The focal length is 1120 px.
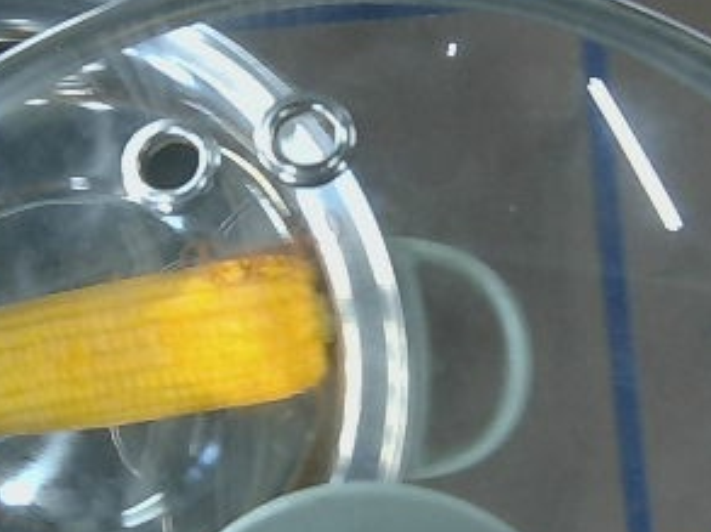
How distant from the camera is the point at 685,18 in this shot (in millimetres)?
461

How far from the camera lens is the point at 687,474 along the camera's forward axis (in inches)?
17.81

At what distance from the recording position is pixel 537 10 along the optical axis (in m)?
0.213

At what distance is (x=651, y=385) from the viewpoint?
0.371 metres

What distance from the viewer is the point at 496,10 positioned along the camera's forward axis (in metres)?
0.216

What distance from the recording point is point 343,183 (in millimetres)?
254

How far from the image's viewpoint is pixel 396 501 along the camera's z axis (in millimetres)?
161

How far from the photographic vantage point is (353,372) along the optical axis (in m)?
0.288

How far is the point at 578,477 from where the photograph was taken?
44.8 cm
